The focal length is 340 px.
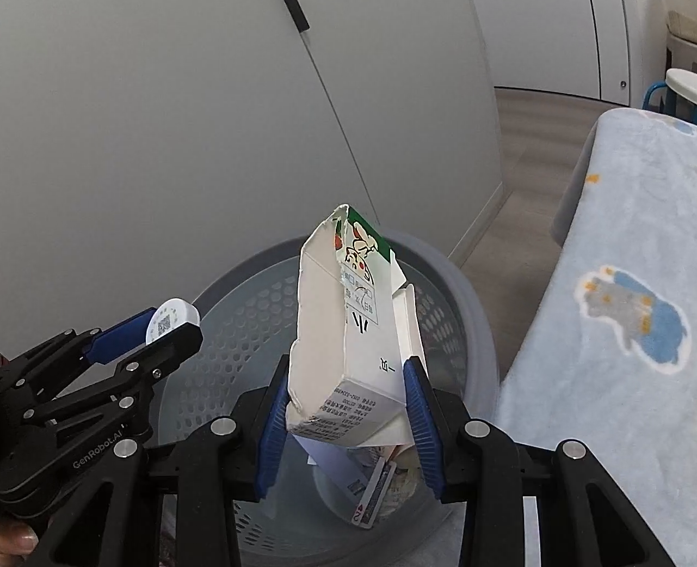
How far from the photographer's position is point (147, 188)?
0.29 meters

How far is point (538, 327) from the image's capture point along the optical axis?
0.569ft

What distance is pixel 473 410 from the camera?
0.14 metres

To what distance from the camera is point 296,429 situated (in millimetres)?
97

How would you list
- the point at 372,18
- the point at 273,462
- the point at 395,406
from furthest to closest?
the point at 372,18, the point at 395,406, the point at 273,462

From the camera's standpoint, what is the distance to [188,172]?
31.4 cm

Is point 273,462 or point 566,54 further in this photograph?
point 566,54

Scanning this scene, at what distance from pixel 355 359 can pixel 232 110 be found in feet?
1.10

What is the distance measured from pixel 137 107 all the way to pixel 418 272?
0.31m

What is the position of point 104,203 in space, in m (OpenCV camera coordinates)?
(-0.241, -0.078, 0.259)

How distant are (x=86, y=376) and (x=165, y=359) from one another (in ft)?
0.82

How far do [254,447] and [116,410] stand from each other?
0.07 meters

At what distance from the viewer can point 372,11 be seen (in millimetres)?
383

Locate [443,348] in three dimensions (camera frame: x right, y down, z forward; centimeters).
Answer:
(7.7, 5.3, 26.1)

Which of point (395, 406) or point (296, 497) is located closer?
point (395, 406)

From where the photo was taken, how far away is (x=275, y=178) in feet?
1.29

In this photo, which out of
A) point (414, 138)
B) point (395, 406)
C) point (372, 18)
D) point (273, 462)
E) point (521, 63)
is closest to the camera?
point (273, 462)

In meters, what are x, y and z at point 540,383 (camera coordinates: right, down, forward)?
(0.103, 0.054, 0.153)

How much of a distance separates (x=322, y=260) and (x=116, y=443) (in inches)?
3.76

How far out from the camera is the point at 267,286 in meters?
0.31

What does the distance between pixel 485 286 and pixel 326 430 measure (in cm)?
73.0

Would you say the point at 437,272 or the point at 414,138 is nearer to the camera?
the point at 437,272

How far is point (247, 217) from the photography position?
0.39 m
